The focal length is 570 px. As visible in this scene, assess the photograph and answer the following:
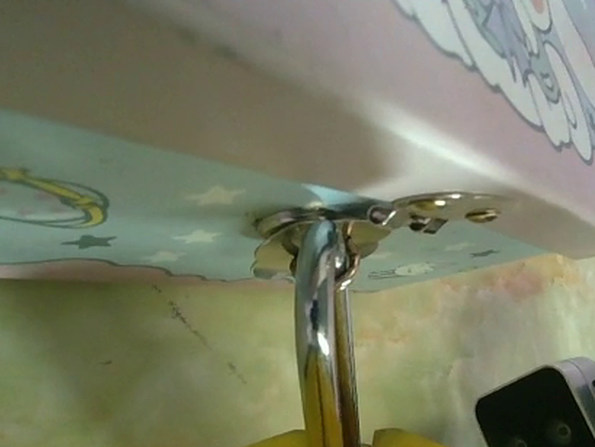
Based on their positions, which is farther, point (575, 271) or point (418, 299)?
point (575, 271)

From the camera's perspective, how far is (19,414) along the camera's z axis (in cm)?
9.2

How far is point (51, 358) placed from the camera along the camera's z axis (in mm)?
98

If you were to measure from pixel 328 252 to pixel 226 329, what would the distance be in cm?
6.3

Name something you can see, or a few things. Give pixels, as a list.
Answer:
- small metal ring [323, 226]

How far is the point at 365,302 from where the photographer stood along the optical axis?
0.566 feet

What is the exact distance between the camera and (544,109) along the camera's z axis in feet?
0.279

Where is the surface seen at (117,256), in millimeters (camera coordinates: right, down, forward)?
(-27, 5, 87)

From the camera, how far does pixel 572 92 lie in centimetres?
10.1

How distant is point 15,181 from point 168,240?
0.028m

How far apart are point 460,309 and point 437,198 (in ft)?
0.533

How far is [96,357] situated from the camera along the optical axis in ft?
0.342

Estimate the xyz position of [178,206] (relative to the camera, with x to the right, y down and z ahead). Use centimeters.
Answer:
(-1.4, -0.2, 6.8)

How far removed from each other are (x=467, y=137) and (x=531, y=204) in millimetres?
26

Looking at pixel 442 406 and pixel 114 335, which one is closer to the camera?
pixel 114 335

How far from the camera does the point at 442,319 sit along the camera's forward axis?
0.687 feet

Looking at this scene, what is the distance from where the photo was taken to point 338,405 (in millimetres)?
75

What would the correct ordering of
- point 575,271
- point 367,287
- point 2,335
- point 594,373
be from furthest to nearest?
point 575,271, point 594,373, point 367,287, point 2,335
